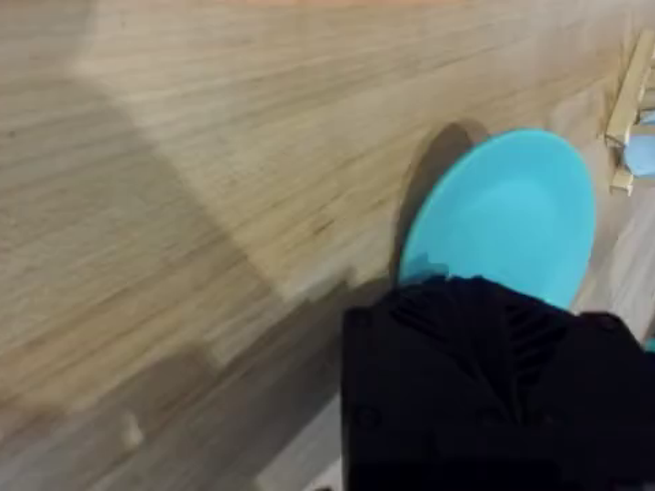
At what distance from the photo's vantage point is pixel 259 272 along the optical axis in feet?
0.46

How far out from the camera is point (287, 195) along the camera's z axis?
5.65 inches

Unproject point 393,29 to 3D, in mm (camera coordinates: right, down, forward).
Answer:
(22, -73, 169)

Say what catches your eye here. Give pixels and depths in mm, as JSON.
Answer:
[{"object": "dish rack", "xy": [635, 109], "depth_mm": 408}]

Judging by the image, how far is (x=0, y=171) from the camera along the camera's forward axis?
8.9 cm

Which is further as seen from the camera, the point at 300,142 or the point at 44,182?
the point at 300,142

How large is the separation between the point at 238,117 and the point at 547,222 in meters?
0.15

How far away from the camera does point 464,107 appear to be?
0.22 meters

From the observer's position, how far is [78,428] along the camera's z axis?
0.351 ft

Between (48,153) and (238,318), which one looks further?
(238,318)

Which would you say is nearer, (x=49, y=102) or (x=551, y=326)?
(x=49, y=102)

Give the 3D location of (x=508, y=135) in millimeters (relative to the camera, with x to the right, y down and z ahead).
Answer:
(70, -42, 192)

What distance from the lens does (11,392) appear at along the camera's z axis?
96mm

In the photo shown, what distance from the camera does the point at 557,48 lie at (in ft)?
0.96

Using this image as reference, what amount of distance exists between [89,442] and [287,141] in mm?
89

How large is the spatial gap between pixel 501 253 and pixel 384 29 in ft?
0.34

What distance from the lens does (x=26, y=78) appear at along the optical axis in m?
0.09

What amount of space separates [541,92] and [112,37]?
251 millimetres
